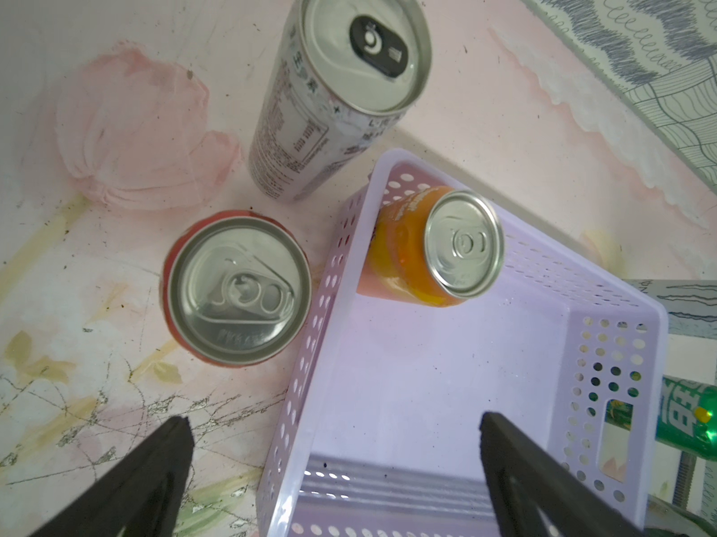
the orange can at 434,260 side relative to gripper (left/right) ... Right.
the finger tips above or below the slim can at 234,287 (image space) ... Below.
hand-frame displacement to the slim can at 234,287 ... 4 cm to the left / 3 cm up / 4 cm forward.
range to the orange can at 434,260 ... 15 cm.
